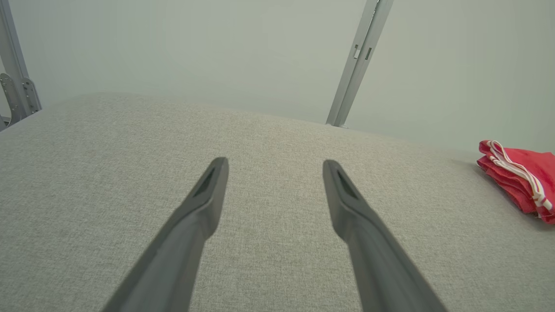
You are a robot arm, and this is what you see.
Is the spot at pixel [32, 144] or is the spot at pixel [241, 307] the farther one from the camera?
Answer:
Probably the spot at pixel [32, 144].
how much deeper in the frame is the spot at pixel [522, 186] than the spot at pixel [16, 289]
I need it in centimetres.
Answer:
The spot at pixel [522, 186] is 22.4 cm farther back.
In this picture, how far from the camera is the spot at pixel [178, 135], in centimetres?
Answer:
That's 33.9 cm.
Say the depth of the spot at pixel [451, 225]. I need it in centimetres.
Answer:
29.5 cm.
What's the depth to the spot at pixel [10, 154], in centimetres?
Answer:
I'd estimate 24.3 cm.
